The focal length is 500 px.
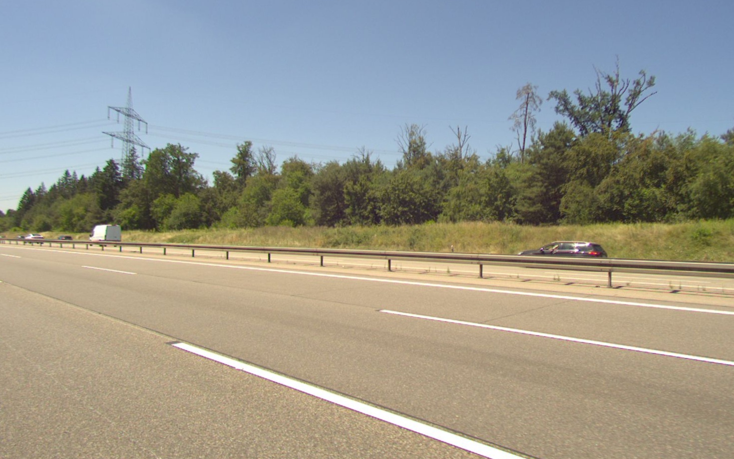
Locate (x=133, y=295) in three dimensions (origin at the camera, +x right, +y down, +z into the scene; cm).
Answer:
(-539, 148, 1178)

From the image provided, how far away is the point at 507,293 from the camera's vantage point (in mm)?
11187

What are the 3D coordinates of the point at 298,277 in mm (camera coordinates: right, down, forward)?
(-2099, 1449, 15586)

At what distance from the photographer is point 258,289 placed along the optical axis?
40.6 feet

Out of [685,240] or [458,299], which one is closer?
[458,299]

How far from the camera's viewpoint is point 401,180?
222ft

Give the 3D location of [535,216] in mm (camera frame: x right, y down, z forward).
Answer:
(19221, -1479, 55897)

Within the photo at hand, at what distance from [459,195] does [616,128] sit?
21.9 metres

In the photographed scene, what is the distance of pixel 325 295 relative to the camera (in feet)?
37.0

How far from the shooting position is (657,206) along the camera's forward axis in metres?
43.8

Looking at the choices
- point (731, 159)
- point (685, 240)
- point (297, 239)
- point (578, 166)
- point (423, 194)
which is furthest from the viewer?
point (423, 194)

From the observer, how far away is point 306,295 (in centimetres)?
1127

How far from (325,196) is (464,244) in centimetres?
3934

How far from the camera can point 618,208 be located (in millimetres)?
45621

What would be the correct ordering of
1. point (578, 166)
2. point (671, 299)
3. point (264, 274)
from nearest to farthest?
point (671, 299), point (264, 274), point (578, 166)

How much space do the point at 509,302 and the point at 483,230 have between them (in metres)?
33.7

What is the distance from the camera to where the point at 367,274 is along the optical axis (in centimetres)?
1653

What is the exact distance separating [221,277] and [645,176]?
41.1m

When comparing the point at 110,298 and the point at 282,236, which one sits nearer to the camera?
the point at 110,298

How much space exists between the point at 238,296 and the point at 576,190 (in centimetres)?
4330

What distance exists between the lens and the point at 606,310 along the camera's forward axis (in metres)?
8.71

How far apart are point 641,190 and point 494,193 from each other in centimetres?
1751

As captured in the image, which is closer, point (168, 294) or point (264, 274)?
point (168, 294)
